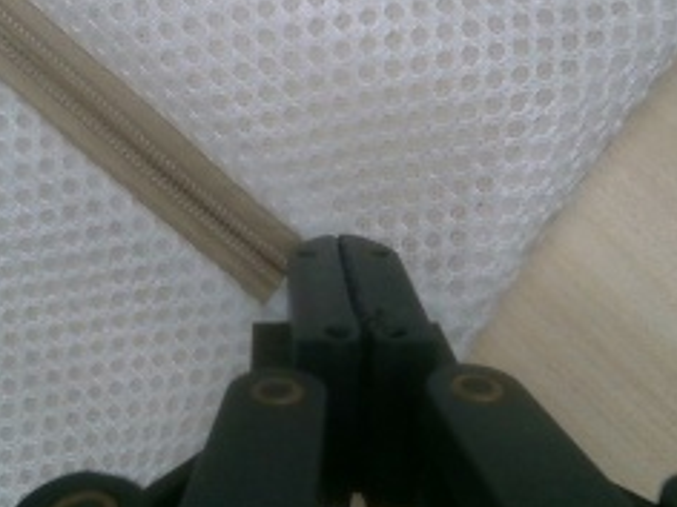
- the spot at column 486, row 393 depth estimate: 6.7 cm
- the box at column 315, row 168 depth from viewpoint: not in view
- beige zipper pixel: column 47, row 81
